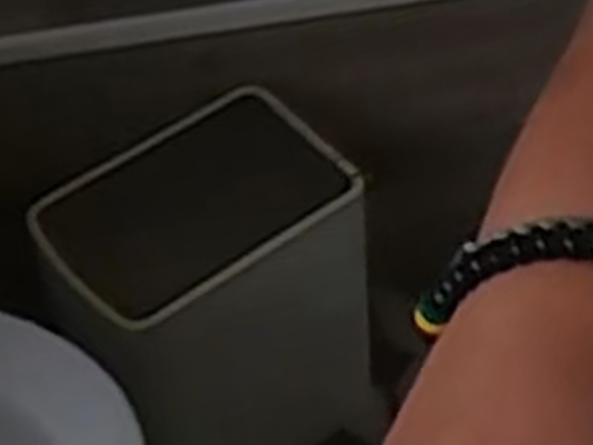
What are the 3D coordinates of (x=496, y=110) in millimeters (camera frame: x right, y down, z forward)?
(190, -107, 1302)

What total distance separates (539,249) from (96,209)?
2.801ft

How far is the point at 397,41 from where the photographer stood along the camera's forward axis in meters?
1.198

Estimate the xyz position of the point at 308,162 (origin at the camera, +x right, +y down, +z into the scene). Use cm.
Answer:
(1.0, -4.8, 112.6)

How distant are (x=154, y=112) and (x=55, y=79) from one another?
86mm

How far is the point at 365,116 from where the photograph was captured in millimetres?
1249

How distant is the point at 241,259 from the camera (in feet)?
3.569

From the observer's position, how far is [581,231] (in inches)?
10.28

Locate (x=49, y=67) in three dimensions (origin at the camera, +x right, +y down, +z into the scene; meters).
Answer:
(-0.201, -0.128, 1.161)

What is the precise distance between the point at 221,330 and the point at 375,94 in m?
0.260

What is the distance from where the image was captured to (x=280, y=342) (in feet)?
3.933

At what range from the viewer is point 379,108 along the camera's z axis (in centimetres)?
124.9

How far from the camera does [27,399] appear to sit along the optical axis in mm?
937

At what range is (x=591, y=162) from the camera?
283 mm

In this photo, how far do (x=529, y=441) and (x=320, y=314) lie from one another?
0.984 metres

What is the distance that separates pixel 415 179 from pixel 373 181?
4.2 centimetres

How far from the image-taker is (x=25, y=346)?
938 millimetres

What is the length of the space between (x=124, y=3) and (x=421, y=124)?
0.304 meters
